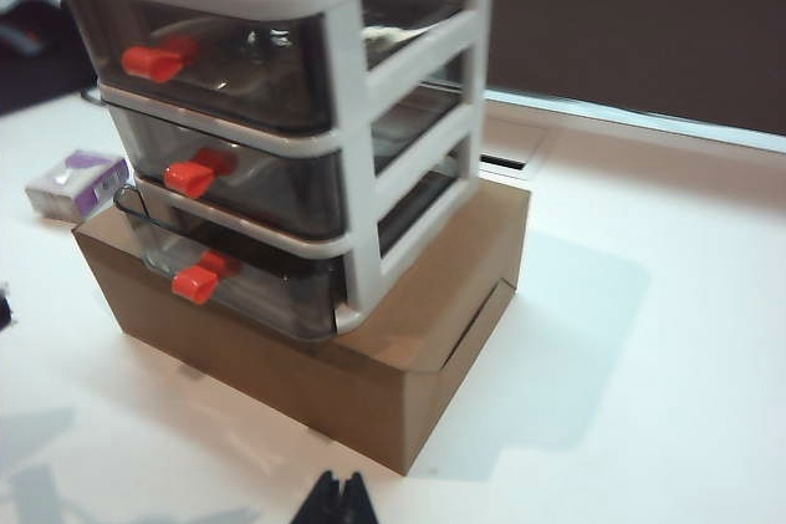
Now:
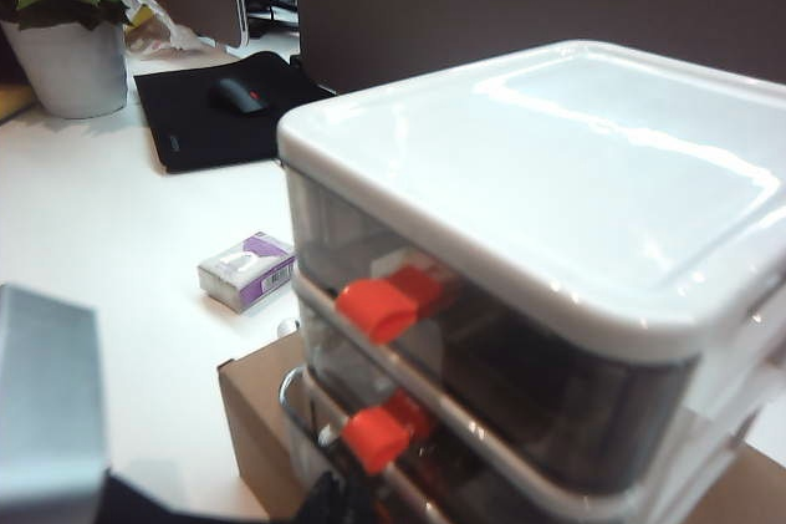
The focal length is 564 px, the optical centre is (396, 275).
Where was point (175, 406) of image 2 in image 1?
[44, 303]
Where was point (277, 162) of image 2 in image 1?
[78, 95]
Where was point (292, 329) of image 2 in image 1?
hidden
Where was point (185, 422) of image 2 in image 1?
[59, 311]
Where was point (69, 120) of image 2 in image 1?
out of view
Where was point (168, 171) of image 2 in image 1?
out of view
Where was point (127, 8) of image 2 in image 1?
out of view
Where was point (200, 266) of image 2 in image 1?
[28, 189]
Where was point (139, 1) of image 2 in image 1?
out of view
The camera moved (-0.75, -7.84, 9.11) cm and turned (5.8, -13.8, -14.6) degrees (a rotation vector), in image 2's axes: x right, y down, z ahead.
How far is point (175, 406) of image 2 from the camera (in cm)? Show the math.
Same point in image 1: (44, 303)
Lens distortion: small
Without the rotation = (44, 303) rotated by (-5.8, 13.8, 14.6) degrees = (206, 290)
Shift in y = 290 - 406 = -116 px
Pixels from centre = 290 - 275 = 15 px
Depth = (focal length · move down - pixels from centre · move ahead) / shift = (564 · (-7.84) - 15 · 9.11) / (-116) = (-4421.76 - 136.65) / (-116) = -4558.41 / (-116) = 39.3 cm
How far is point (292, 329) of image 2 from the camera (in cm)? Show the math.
Same point in image 1: hidden, so can't triangulate
Depth by eye ≈ 44.1 cm
